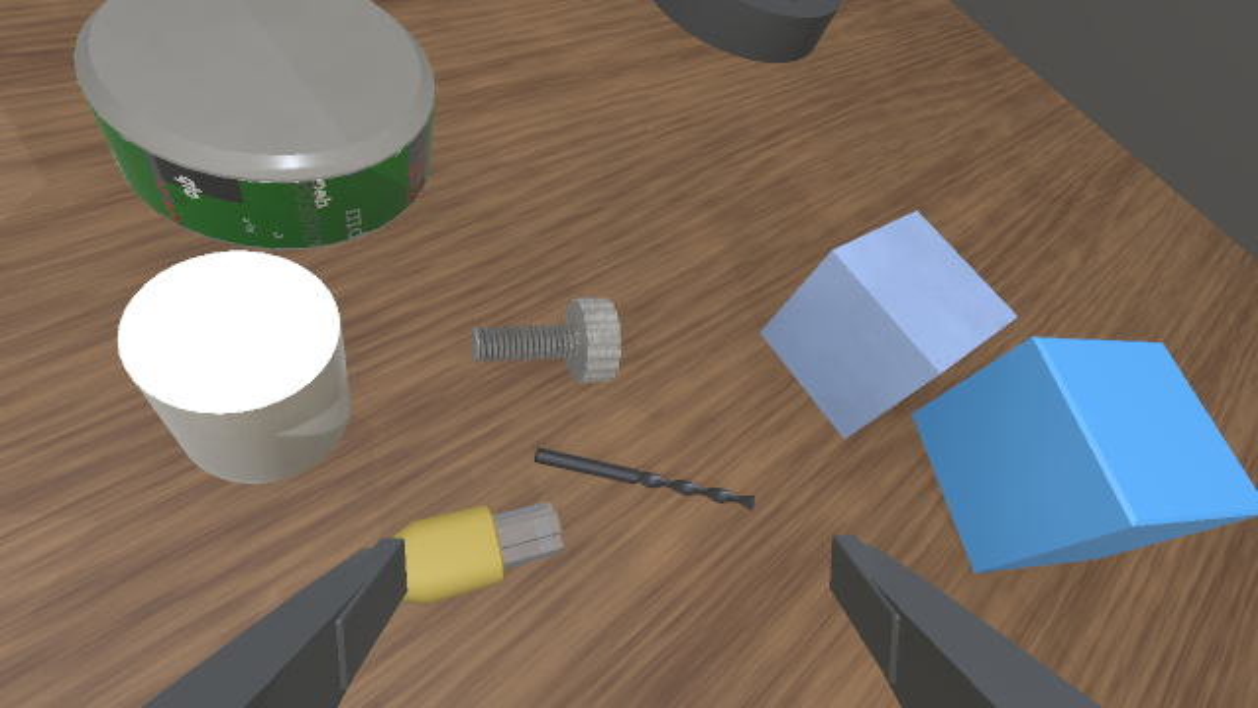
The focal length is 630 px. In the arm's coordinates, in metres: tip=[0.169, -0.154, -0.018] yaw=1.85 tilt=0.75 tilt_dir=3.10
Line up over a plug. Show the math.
Plug: at (474, 549)
Spot straight below the gripper: (573, 600)
Error right in the picture: about -0.026 m
Error up in the picture: about 0.007 m
Picture right, in the arm's axes = (cos(yaw), sin(yaw)) = (cos(1.85), sin(1.85)) = (-0.276, 0.961)
Picture up, in the arm's axes = (-sin(yaw), cos(yaw)) = (-0.961, -0.276)
Move = error right * picture right + error up * picture up = -0.026 * (-0.276, 0.961) + 0.007 * (-0.961, -0.276) = (0.000, -0.027) m
Target = tip + move = (0.169, -0.154) + (0.000, -0.027) = (0.169, -0.181) m
Distance to move = sqrt(0.000^2 + (-0.027)^2) = 0.027 m
Already lined up (within 0.02 m)? 0.027 >= 0.02, so no
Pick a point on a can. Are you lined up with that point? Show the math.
Can: at (262, 115)
Spot straight below the gripper: (573, 600)
Error right in the picture: about -0.091 m
Error up in the picture: about 0.104 m
Picture right, in the arm's axes = (cos(yaw), sin(yaw)) = (cos(1.85), sin(1.85)) = (-0.276, 0.961)
Picture up, in the arm's axes = (-sin(yaw), cos(yaw)) = (-0.961, -0.276)
Move = error right * picture right + error up * picture up = -0.091 * (-0.276, 0.961) + 0.104 * (-0.961, -0.276) = (-0.075, -0.116) m
Target = tip + move = (0.169, -0.154) + (-0.075, -0.116) = (0.094, -0.270) m
Distance to move = sqrt((-0.075)^2 + (-0.116)^2) = 0.138 m
Lined up (within 0.02 m)? 0.138 >= 0.02, so no
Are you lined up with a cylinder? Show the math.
Cylinder: at (240, 362)
Spot straight below the gripper: (573, 600)
Error right in the picture: about -0.076 m
Error up in the picture: about 0.034 m
Picture right, in the arm's axes = (cos(yaw), sin(yaw)) = (cos(1.85), sin(1.85)) = (-0.276, 0.961)
Picture up, in the arm's axes = (-sin(yaw), cos(yaw)) = (-0.961, -0.276)
Move = error right * picture right + error up * picture up = -0.076 * (-0.276, 0.961) + 0.034 * (-0.961, -0.276) = (-0.012, -0.082) m
Target = tip + move = (0.169, -0.154) + (-0.012, -0.082) = (0.157, -0.236) m
Distance to move = sqrt((-0.012)^2 + (-0.082)^2) = 0.083 m
Lined up (within 0.02 m)? 0.083 >= 0.02, so no
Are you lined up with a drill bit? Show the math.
Drill bit: at (635, 476)
Spot straight below the gripper: (573, 600)
Error right in the picture: about 0.014 m
Error up in the picture: about 0.032 m
Picture right, in the arm's axes = (cos(yaw), sin(yaw)) = (cos(1.85), sin(1.85)) = (-0.276, 0.961)
Picture up, in the arm's axes = (-sin(yaw), cos(yaw)) = (-0.961, -0.276)
Move = error right * picture right + error up * picture up = 0.014 * (-0.276, 0.961) + 0.032 * (-0.961, -0.276) = (-0.035, 0.005) m
Target = tip + move = (0.169, -0.154) + (-0.035, 0.005) = (0.134, -0.149) m
Distance to move = sqrt((-0.035)^2 + 0.005^2) = 0.035 m
Lined up (within 0.02 m)? 0.035 >= 0.02, so no
